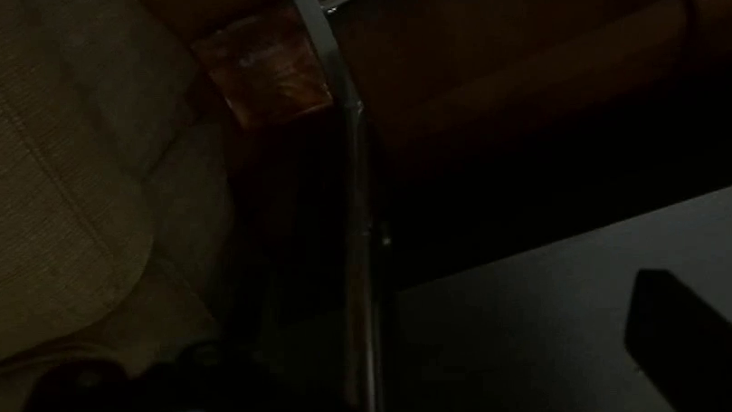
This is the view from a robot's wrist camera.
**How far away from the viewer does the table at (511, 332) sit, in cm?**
~52.3 cm

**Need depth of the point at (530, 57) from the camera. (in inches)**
~34.5 in

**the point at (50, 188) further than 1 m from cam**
no

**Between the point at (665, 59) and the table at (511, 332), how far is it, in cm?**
~53.5 cm

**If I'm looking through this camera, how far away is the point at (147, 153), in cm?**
~68.9 cm

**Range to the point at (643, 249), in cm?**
~48.8 cm

